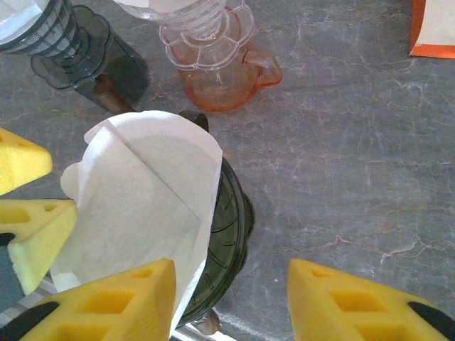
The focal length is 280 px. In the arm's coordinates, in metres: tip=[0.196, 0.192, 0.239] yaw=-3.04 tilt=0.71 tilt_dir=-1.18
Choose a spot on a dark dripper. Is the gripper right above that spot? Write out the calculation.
Dark dripper: pixel (232, 220)
Spot straight below the gripper: (278, 243)
Offset right in the picture ≈ -0.009 m
Offset up in the picture ≈ 0.018 m
Picture right, in the arm's axes = (cos(yaw), sin(yaw)) = (cos(-3.04), sin(-3.04)) = (-0.995, -0.101)
Picture up, in the arm's axes = (-sin(yaw), cos(yaw)) = (0.101, -0.995)
Move = offset right · picture right + offset up · picture up = -0.009 · (-0.995, -0.101) + 0.018 · (0.101, -0.995) = (0.011, -0.017) m
Target = tip + move = (0.196, 0.192) + (0.011, -0.017) = (0.207, 0.175) m
Distance to move = √(0.011² + (-0.017)²) = 0.02025 m
Lined up (within 0.02 m)? 0.02025 ≥ 0.02, so no
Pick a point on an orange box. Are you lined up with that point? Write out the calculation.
Orange box: pixel (434, 28)
Spot straight below the gripper: (278, 243)
Offset right in the picture ≈ 0.170 m
Offset up in the picture ≈ 0.215 m
Picture right, in the arm's axes = (cos(yaw), sin(yaw)) = (cos(-3.04), sin(-3.04)) = (-0.995, -0.101)
Picture up, in the arm's axes = (-sin(yaw), cos(yaw)) = (0.101, -0.995)
Move = offset right · picture right + offset up · picture up = 0.170 · (-0.995, -0.101) + 0.215 · (0.101, -0.995) = (-0.147, -0.231) m
Target = tip + move = (0.196, 0.192) + (-0.147, -0.231) = (0.049, -0.039) m
Distance to move = √((-0.147)² + (-0.231)²) = 0.274 m
Lined up (within 0.02 m)? 0.274 ≥ 0.02, so no
